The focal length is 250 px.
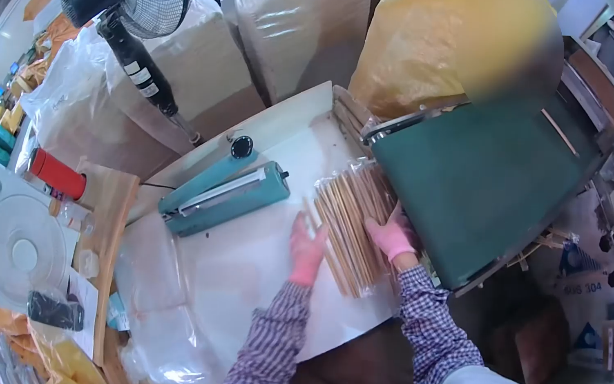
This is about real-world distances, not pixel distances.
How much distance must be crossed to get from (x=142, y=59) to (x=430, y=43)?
0.64 m

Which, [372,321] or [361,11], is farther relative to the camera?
[361,11]

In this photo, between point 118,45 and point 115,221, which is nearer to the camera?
point 118,45

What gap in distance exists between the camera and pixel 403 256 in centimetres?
40.4

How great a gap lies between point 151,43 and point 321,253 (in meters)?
0.81

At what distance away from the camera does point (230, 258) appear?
0.55 meters

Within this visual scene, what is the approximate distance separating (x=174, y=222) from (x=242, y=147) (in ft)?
0.92

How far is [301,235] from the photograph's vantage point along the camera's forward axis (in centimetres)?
47.6

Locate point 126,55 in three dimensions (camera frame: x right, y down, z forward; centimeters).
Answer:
(-40.0, -28.9, 38.2)

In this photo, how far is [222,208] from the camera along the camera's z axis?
21.66 inches

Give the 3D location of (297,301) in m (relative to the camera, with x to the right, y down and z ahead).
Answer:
(-0.017, 0.185, 0.398)

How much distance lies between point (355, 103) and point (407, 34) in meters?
0.21

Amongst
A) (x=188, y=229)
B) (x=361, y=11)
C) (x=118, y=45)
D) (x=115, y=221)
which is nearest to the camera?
(x=118, y=45)

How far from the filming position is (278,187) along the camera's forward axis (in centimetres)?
54.8

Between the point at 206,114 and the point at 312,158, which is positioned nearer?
the point at 312,158

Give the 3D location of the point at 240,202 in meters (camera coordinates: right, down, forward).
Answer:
(-0.148, 0.025, 0.549)

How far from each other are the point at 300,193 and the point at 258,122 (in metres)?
0.19

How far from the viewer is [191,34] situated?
633mm

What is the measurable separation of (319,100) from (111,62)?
74.5cm

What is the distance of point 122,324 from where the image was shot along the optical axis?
47.6cm

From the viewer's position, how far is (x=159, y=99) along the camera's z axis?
0.53 meters

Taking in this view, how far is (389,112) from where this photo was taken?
61.8cm

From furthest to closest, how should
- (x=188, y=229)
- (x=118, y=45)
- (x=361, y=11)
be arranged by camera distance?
(x=361, y=11) > (x=188, y=229) > (x=118, y=45)
